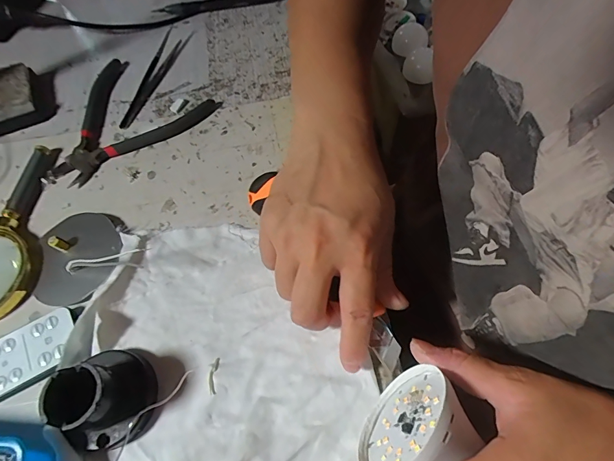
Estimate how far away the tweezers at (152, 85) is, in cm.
36.9
